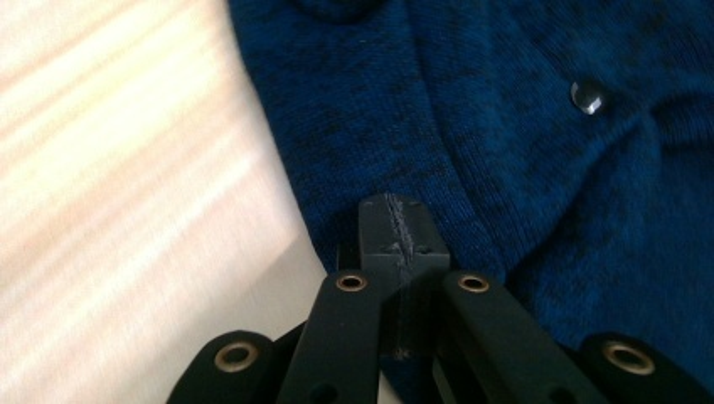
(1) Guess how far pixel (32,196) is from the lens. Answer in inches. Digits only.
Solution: 4.4
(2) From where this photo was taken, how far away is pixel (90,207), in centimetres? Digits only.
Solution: 11.3
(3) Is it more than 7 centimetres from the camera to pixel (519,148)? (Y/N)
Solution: Y.
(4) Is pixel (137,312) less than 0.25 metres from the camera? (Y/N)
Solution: Y.
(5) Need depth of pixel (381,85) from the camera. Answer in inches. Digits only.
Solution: 4.4
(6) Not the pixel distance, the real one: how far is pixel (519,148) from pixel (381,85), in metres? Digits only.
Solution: 0.047
